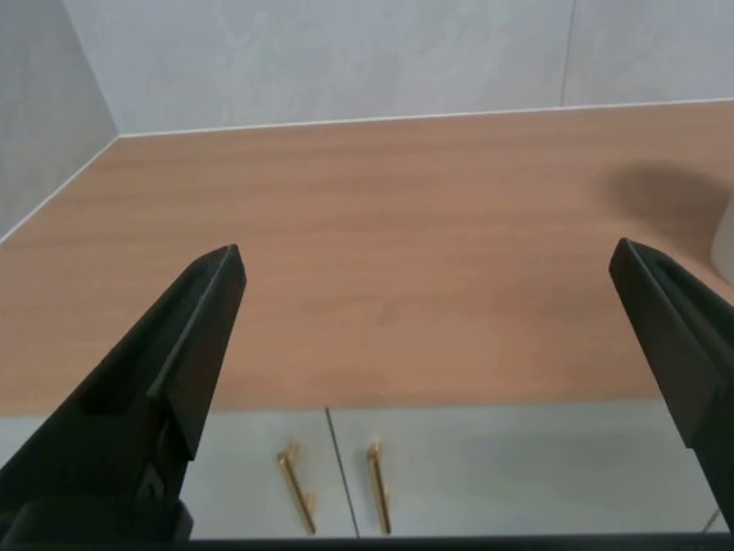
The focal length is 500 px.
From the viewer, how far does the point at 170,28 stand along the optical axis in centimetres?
79.9

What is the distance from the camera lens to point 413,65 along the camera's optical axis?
82.1cm

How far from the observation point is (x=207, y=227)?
2.053 feet

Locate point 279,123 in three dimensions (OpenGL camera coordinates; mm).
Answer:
(-155, 270, -892)

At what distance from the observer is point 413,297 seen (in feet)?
1.598

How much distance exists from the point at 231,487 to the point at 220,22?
0.681 metres

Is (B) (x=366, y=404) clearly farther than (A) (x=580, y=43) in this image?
No

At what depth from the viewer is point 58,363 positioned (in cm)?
45.5

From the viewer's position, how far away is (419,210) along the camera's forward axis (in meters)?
0.623

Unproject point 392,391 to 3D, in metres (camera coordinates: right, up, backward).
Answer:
(0.020, -0.093, -0.398)

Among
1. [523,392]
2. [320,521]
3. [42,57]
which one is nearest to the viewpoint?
[523,392]

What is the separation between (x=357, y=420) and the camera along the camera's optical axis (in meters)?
0.415

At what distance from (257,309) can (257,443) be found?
125 millimetres

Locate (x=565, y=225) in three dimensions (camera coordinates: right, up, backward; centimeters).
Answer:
(23.1, 5.8, -57.1)

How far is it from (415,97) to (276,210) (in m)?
0.364

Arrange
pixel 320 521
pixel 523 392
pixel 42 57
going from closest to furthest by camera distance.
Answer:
pixel 523 392 → pixel 320 521 → pixel 42 57

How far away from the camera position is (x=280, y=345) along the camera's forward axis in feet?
1.473

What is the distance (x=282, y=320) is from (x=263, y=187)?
29.0cm

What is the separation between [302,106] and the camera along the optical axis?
0.871 meters

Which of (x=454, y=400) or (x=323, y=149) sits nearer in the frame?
(x=454, y=400)

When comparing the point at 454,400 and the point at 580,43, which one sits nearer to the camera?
the point at 454,400

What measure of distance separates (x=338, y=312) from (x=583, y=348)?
22.3 centimetres

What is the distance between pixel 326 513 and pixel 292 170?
1.523 ft
